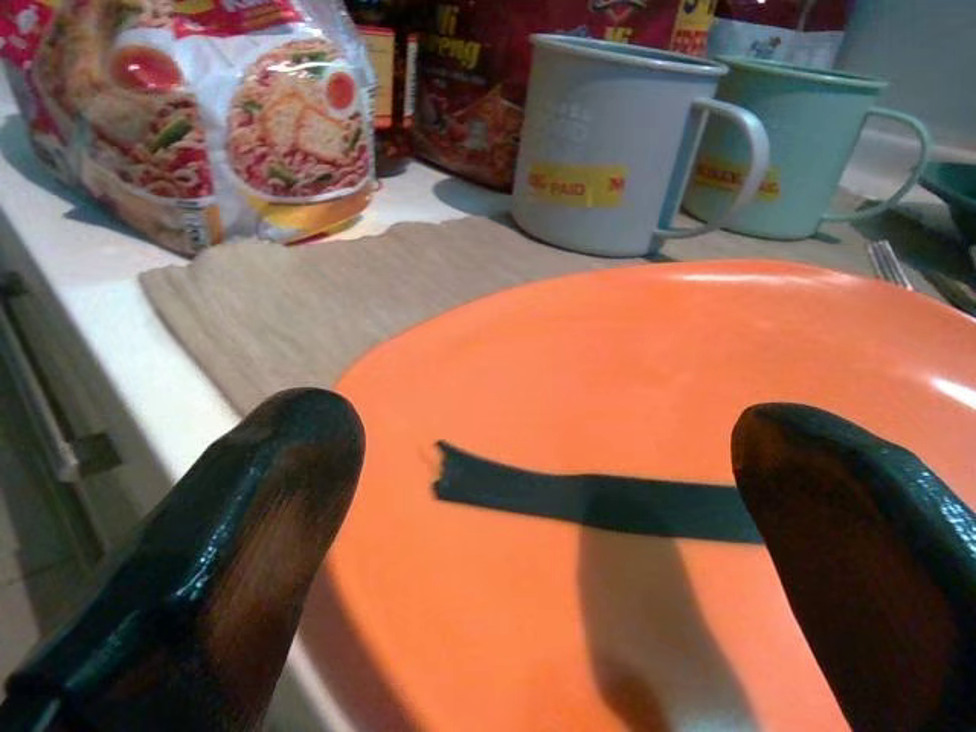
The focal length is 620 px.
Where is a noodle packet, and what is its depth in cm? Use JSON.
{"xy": [215, 113], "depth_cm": 20.2}
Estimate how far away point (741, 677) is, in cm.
10.5
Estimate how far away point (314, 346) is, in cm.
18.6
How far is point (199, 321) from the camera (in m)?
0.188
